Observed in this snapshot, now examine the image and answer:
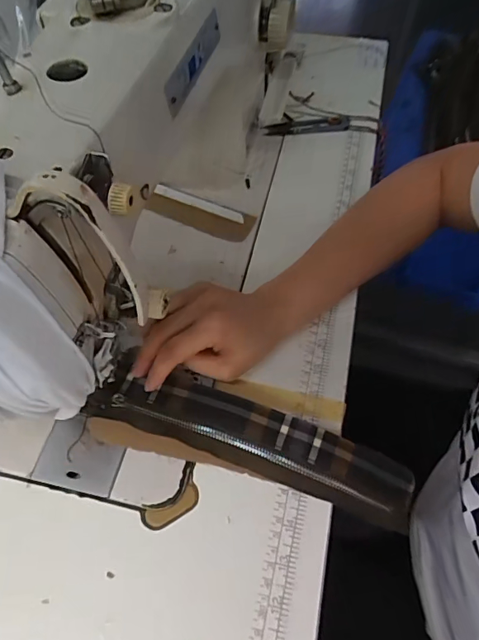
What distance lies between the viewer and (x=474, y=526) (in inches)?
11.75

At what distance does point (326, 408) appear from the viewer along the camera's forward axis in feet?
1.228

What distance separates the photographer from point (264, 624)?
0.298 meters

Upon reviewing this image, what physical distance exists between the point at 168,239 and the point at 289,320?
16.2 centimetres

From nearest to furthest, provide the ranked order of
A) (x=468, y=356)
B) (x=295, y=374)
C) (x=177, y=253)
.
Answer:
(x=295, y=374) → (x=177, y=253) → (x=468, y=356)

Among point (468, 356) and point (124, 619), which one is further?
point (468, 356)

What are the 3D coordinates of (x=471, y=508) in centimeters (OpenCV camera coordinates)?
(15.3, 12.4, 30.3)

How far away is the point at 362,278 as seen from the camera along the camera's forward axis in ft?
1.340

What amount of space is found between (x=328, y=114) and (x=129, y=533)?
49.2 centimetres

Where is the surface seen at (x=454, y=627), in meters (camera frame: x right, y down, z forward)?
(0.188, 0.268, 0.402)

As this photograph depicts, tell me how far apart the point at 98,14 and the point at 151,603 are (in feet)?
1.217

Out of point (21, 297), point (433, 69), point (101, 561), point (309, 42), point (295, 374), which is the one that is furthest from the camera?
point (433, 69)

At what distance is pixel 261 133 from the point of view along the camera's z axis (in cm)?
54.6

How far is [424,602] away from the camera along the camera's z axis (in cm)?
43.2

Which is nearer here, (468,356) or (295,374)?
(295,374)

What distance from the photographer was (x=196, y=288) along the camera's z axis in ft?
1.190

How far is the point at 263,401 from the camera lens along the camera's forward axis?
37.6cm

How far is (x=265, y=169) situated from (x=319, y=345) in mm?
234

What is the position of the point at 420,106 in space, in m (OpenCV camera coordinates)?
(0.282, -0.332, 0.715)

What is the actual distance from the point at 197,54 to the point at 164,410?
26.1cm

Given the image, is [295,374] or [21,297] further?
[295,374]

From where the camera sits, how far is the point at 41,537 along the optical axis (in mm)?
327

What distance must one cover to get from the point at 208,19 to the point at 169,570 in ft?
1.265
